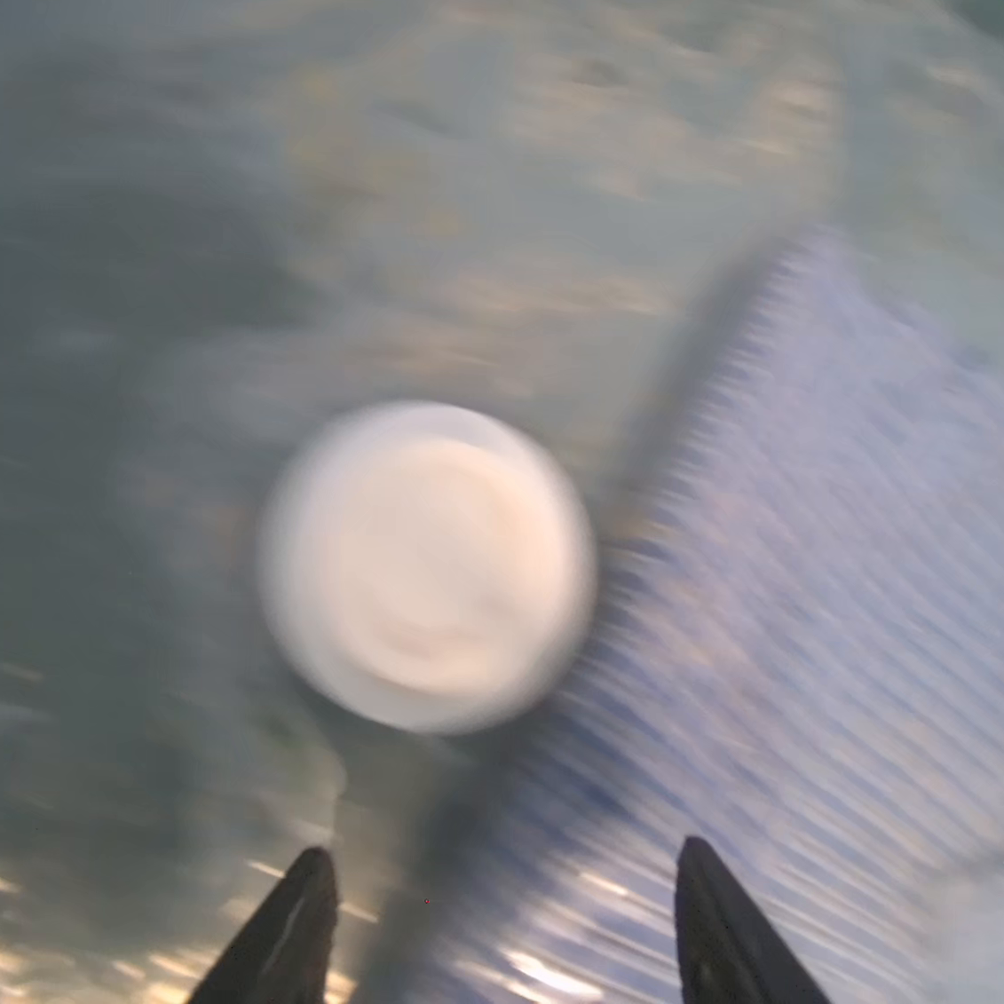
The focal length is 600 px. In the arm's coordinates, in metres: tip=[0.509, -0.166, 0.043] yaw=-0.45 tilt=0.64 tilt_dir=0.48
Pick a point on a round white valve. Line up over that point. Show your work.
Round white valve: at (429, 567)
Where the gripper would land: (464, 760)
Error right in the picture ≈ -0.007 m
Error up in the picture ≈ 0.035 m
Picture right, in the arm's axes = (cos(yaw), sin(yaw)) = (cos(-0.45), sin(-0.45)) = (0.900, -0.435)
Picture up, in the arm's axes = (-sin(yaw), cos(yaw)) = (0.435, 0.900)
Move = error right * picture right + error up * picture up = -0.007 * (0.900, -0.435) + 0.035 * (0.435, 0.900) = (0.009, 0.035) m
New position = tip + move = (0.509, -0.166) + (0.009, 0.035) = (0.518, -0.131) m
Distance to move = sqrt(0.009^2 + 0.035^2) = 0.036 m
Already lined up (within 0.02 m)? 0.036 >= 0.02, so no
